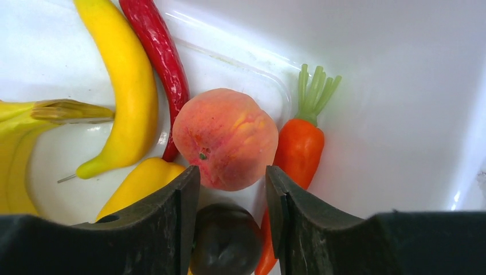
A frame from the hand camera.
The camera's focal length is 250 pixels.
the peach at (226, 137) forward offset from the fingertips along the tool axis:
0.018 meters
